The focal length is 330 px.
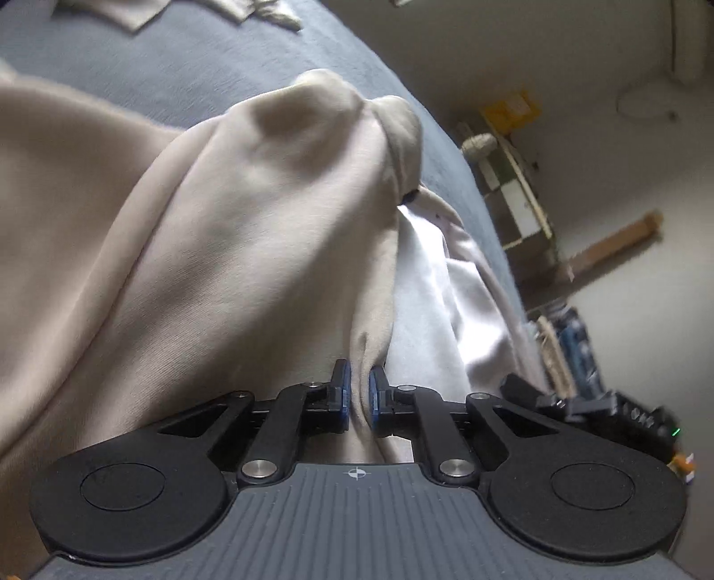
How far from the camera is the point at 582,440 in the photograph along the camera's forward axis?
0.06 m

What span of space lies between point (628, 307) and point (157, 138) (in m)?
1.93

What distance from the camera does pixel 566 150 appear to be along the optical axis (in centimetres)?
159.7

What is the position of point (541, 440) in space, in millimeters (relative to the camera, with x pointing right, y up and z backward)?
(43, -35, -65)

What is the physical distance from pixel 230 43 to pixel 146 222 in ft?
0.68

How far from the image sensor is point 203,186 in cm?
9.7

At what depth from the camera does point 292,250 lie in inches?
4.82

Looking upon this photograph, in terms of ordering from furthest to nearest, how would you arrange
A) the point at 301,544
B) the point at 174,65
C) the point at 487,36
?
the point at 487,36
the point at 174,65
the point at 301,544

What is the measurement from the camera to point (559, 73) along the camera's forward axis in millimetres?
1302

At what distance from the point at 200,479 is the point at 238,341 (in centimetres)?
4.9

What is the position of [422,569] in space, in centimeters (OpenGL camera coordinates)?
(1.0, -4.2, -3.7)

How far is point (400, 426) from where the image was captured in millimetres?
98

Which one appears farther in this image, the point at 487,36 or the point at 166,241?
the point at 487,36

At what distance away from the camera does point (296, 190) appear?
0.14 m

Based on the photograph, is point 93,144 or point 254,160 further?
point 254,160

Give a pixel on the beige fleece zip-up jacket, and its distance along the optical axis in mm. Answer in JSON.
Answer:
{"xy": [187, 231], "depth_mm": 89}

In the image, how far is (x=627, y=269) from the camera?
53.28 inches

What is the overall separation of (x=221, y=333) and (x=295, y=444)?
4.0 cm

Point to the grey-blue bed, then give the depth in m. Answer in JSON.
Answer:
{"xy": [187, 59], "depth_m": 0.145}
